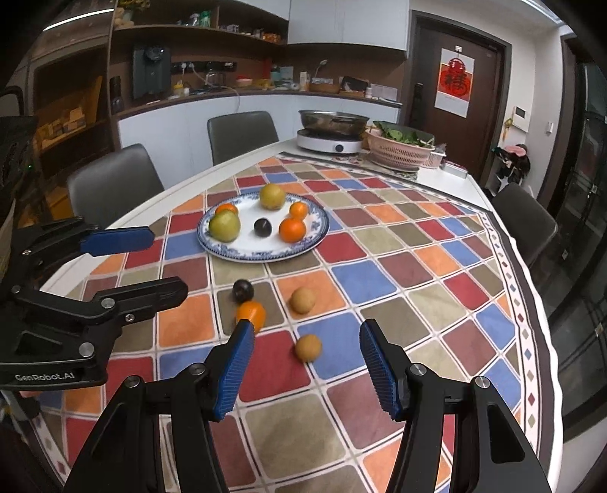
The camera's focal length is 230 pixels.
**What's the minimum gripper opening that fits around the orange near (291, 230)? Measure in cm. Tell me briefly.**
The orange near (291, 230) is roughly 3.9 cm across.

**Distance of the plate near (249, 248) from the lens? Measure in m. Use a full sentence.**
The estimated depth of the plate near (249, 248) from the camera is 0.325 m.

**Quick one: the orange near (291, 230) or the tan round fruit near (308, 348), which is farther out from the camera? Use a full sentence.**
When the tan round fruit near (308, 348) and the orange near (291, 230) are compared by camera distance, the farther is the orange.

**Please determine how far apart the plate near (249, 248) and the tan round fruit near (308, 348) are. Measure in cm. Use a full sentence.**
Taking depth into account, the plate near (249, 248) and the tan round fruit near (308, 348) are 17.8 cm apart.

